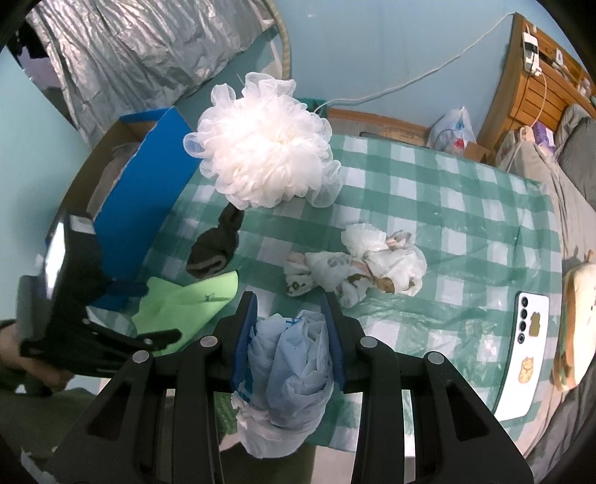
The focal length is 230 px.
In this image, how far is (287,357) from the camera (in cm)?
8.5

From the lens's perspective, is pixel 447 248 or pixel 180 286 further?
pixel 180 286

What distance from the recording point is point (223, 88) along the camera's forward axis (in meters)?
0.191

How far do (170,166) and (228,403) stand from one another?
314 mm

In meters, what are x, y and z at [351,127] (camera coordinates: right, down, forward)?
(0.368, -0.666, 1.203)

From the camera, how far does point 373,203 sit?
0.253 meters

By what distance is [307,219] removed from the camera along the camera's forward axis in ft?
0.868

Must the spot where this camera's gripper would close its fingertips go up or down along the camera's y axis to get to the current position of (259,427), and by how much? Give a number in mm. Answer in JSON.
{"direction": "down", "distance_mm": 51}

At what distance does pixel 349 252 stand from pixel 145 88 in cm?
66.2

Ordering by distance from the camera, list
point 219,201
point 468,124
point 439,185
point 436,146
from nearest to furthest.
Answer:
point 439,185
point 219,201
point 468,124
point 436,146

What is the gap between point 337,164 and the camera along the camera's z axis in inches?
10.05

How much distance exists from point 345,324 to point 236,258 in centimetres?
19.7

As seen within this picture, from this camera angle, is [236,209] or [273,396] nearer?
[273,396]

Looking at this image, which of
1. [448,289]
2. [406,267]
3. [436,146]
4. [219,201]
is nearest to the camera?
[406,267]

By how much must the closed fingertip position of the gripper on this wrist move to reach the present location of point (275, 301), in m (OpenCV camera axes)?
(-0.015, 0.027, 0.106)

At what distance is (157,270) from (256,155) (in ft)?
0.707

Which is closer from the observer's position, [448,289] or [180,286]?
[448,289]

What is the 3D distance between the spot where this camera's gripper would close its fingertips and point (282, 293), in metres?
0.110

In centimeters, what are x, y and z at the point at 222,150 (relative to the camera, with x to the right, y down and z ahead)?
(-6.4, -8.7, 20.4)

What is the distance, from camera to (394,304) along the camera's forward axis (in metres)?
0.206

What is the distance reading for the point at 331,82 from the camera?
1026mm

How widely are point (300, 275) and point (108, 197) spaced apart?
24.5 cm

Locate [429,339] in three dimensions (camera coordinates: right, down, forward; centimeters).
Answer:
(14.1, 9.9, 18.3)

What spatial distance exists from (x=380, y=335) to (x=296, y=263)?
111mm

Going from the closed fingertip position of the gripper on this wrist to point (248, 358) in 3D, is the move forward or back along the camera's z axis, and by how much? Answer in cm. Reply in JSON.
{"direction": "back", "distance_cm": 4.1}

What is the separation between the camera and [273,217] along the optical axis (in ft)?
0.902

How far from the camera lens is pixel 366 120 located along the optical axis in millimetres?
1182
